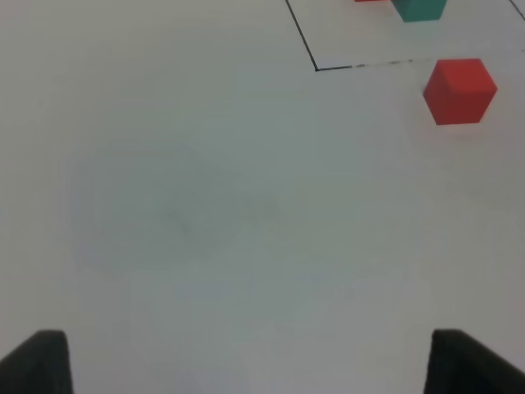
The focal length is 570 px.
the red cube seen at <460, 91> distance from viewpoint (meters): 0.475
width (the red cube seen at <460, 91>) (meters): 0.059
